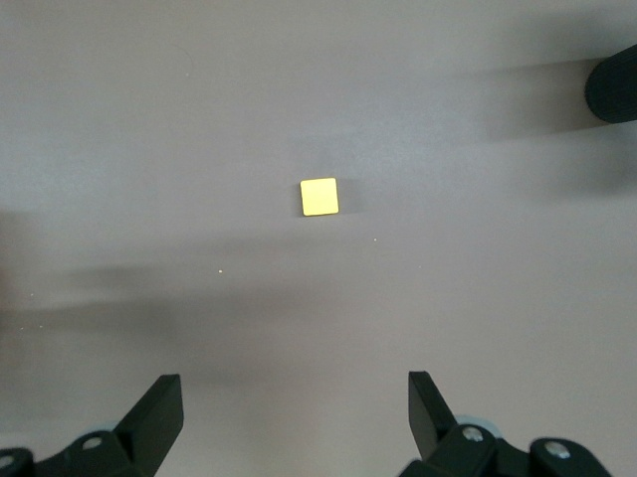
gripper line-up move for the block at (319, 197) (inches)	right by 0.5 and up by 3.0
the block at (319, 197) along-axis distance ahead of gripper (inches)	15.3
